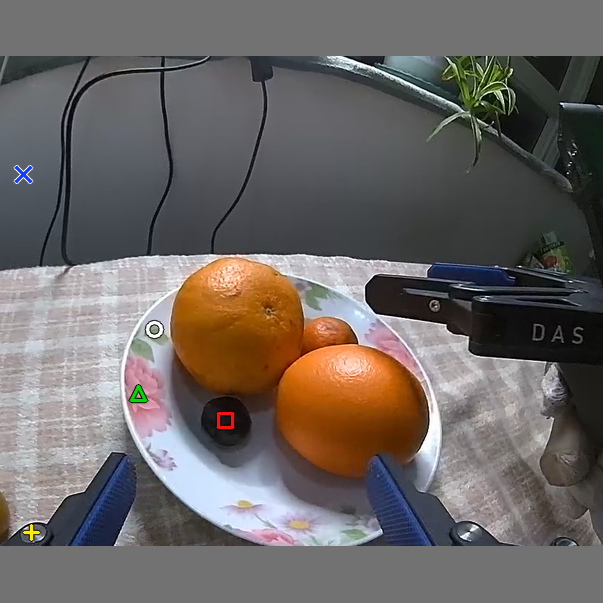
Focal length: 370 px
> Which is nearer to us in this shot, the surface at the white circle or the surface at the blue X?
the surface at the white circle
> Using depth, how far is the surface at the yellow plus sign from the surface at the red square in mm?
about 116 millimeters
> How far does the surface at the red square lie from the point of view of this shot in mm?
about 167 millimeters
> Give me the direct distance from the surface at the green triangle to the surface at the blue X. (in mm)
about 311 millimeters
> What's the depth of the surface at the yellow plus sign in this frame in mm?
about 53 millimeters
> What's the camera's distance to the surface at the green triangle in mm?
about 155 millimeters
